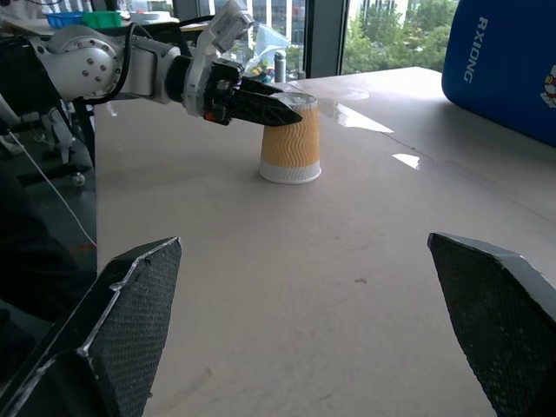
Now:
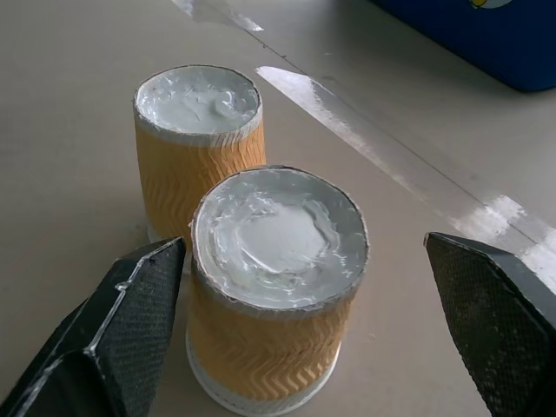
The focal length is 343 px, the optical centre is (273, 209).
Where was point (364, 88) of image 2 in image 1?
[480, 168]
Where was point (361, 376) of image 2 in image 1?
hidden
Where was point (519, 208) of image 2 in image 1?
out of view
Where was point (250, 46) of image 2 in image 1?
[386, 141]
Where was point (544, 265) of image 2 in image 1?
out of view
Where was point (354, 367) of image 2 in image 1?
hidden
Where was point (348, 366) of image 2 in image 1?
hidden
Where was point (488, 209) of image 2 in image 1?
out of view
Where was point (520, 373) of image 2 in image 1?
on the gripper
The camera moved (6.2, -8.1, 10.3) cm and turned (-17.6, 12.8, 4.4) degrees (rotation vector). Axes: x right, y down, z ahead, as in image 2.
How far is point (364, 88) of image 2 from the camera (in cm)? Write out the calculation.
In image 1: (480, 168)
Lens distortion: small
With the camera's turn undone = (480, 168) rotated by (17.6, -12.8, -4.4) degrees = (392, 50)
Shift in y = 50 - 88 = -38 px
Pixels from centre = 50 - 209 = -159 px
Depth = (focal length * move down - pixels from centre * move ahead) / shift = (343 * (-8.1) - (-159) * 10.3) / (-38) = (-2778.3 - (-1637.7)) / (-38) = -1140.6 / (-38) = 30.0 cm
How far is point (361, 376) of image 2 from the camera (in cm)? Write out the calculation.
In image 1: hidden, so can't triangulate
Depth: about 14.6 cm
